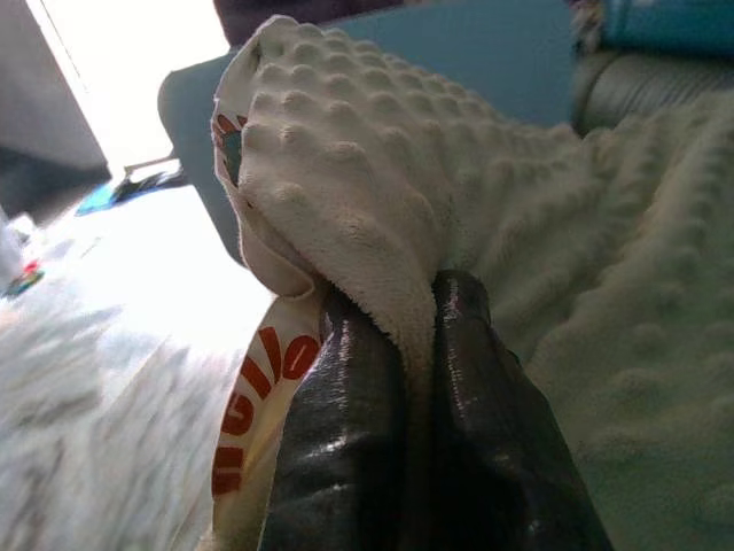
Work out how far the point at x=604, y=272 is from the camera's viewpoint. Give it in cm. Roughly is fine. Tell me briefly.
The camera is separated from the point at x=604, y=272 by 12 centimetres.
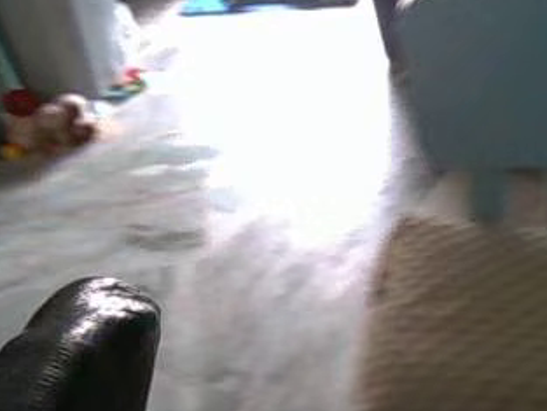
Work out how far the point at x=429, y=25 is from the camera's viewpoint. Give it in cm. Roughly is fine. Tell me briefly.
The camera is separated from the point at x=429, y=25 by 72 centimetres.
